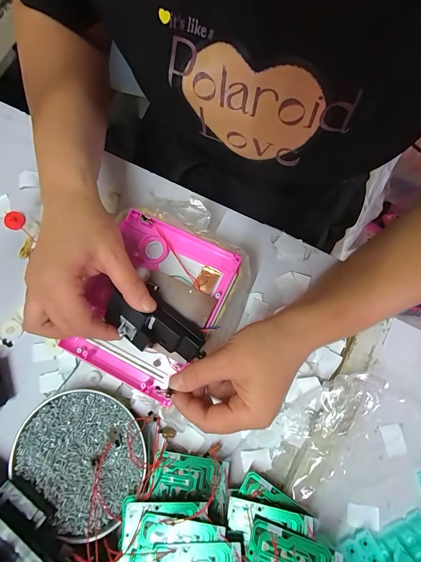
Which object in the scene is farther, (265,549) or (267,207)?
(267,207)

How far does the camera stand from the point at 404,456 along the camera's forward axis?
269mm

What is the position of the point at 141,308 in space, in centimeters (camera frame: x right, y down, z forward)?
(-5.8, 2.3, 23.2)

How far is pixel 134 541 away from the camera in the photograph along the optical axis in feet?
0.775

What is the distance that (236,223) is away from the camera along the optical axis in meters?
0.336

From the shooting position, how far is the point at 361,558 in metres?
0.249

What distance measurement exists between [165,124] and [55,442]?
0.400 metres

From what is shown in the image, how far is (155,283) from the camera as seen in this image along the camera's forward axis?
0.284 m

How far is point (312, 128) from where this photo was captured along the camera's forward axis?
196 mm

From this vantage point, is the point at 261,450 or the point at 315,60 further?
the point at 261,450

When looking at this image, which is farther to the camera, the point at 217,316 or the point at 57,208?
the point at 217,316

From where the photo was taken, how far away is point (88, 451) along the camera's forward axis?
285mm

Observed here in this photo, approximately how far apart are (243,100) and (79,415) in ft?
1.084

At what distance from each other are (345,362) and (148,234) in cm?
25.2

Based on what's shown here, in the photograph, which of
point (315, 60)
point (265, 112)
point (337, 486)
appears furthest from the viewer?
point (337, 486)

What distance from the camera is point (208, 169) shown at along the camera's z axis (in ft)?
1.173

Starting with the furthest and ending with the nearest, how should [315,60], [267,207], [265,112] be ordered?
[267,207] > [265,112] > [315,60]

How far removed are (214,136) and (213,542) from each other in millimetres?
347

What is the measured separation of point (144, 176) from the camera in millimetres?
351

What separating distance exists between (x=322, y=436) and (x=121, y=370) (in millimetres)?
214

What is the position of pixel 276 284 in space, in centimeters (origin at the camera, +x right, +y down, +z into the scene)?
(7.7, 0.4, 31.8)

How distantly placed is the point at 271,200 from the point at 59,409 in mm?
349

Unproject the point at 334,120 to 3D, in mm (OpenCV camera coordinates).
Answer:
(84, -109, 186)
